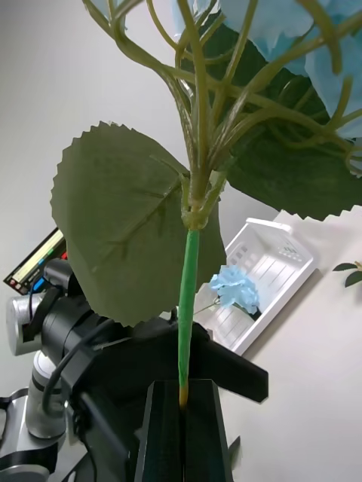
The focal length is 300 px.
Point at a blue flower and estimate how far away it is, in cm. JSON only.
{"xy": [235, 290], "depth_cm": 72.4}
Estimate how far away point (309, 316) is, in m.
0.600
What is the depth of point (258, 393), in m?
0.205
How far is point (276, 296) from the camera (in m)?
0.716
